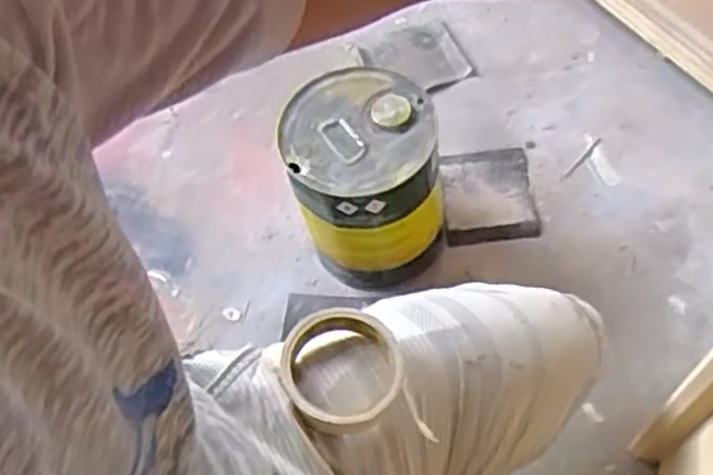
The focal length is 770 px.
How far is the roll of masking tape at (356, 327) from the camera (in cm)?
57.1
